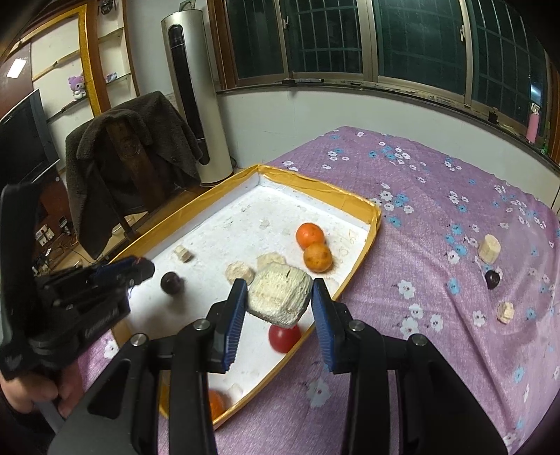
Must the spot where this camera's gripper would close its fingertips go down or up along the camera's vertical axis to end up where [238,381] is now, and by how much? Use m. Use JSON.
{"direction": "down", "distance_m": 0.092}

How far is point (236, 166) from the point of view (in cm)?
210.2

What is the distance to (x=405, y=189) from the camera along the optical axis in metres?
0.33

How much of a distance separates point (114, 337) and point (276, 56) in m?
1.77

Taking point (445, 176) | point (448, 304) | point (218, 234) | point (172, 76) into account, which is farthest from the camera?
point (172, 76)

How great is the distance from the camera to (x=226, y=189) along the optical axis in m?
0.32

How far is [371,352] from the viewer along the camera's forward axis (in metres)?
0.06

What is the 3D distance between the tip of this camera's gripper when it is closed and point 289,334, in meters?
0.06

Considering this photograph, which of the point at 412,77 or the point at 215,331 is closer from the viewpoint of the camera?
the point at 215,331

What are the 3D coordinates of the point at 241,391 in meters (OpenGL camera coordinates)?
(-0.030, -0.135, -0.142)

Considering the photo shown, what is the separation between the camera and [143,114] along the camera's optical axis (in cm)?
64.3

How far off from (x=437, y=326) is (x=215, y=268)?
0.25 m

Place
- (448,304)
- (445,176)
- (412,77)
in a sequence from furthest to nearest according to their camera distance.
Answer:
(412,77), (445,176), (448,304)

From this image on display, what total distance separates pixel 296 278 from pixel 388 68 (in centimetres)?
138.0

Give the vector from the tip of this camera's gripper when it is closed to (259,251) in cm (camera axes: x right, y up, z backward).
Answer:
(-2.2, 1.2, -12.8)

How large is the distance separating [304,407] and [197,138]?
71.03 inches

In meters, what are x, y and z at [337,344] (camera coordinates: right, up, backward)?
(0.022, -0.041, -0.069)

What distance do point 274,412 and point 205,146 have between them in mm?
1802

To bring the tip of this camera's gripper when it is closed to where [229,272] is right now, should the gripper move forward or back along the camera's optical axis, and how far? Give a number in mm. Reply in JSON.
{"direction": "forward", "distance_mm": 93}

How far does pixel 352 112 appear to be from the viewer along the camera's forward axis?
1.08m

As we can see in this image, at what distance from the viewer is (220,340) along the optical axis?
7.0 centimetres

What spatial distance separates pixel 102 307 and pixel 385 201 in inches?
14.45

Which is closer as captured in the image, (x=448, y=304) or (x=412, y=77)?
(x=448, y=304)

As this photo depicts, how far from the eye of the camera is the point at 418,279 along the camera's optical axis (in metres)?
0.20

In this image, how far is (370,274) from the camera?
22.0 centimetres

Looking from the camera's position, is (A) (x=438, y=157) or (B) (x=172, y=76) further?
(B) (x=172, y=76)

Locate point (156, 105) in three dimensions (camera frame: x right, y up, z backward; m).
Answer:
(-0.500, 0.519, -0.681)
